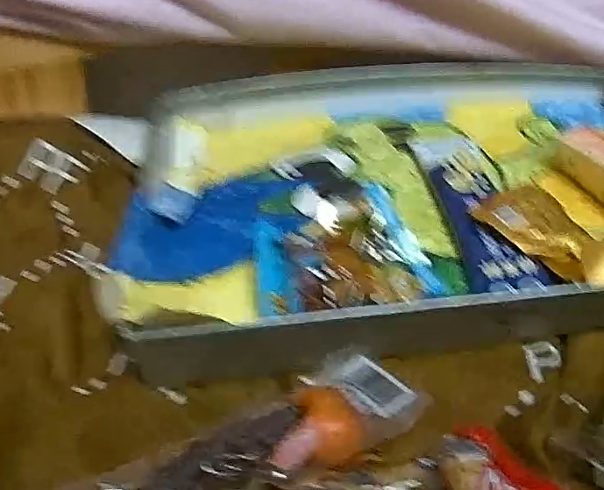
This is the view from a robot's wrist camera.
Q1. What depth does the camera see the grey metal tray at x=437, y=319 at? (in mm) Just the number. (Use "n/a" if it's out of view.)
A1. 274

